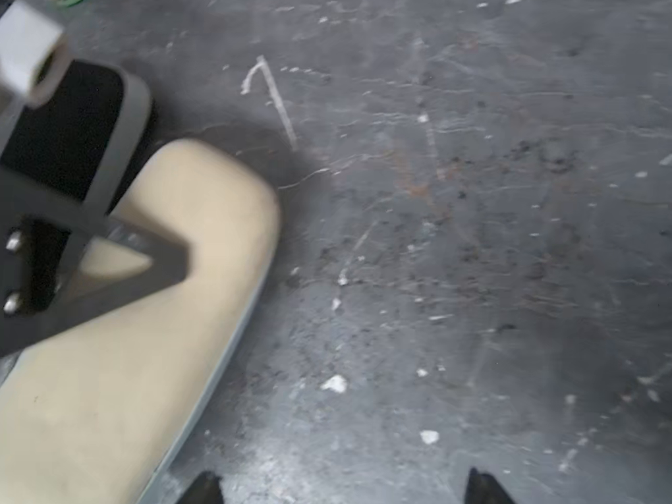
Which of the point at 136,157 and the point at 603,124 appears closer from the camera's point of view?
the point at 603,124

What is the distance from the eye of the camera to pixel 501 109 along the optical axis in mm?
229

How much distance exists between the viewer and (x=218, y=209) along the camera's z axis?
0.213 metres

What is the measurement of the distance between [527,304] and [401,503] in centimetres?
10.6

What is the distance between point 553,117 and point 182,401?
0.217m

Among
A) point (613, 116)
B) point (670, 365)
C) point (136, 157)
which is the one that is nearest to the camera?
point (670, 365)

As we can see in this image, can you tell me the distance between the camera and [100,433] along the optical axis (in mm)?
189

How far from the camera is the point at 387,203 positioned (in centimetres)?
23.9

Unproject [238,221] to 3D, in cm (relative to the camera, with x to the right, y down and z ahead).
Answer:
(-4.6, -1.4, 21.1)

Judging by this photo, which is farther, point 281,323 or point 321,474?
point 281,323

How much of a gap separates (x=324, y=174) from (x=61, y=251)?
5.24 inches

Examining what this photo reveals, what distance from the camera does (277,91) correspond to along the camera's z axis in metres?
0.276

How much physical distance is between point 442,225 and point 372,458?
0.371 ft

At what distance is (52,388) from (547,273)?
0.224m

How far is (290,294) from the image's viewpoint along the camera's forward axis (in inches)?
9.71

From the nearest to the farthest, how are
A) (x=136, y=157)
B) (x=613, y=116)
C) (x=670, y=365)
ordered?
(x=670, y=365) < (x=613, y=116) < (x=136, y=157)

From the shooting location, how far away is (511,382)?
204 mm

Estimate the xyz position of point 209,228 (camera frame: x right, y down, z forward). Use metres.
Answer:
(-0.060, -0.011, 0.211)

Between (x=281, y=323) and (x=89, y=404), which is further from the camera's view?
(x=281, y=323)

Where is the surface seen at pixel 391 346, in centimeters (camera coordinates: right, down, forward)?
(2.8, 4.4, 22.4)

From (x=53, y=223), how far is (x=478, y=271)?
0.183 meters

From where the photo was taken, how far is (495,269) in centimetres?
21.5

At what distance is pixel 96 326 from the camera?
195 mm
